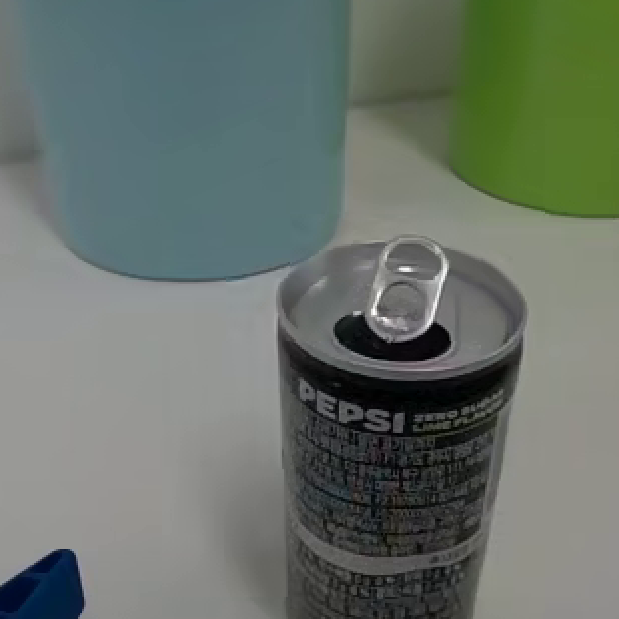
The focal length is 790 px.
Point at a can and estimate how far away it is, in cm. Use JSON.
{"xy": [402, 456], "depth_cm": 15.5}
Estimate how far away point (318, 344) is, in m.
0.152
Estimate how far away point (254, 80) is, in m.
0.326
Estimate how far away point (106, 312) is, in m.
0.344
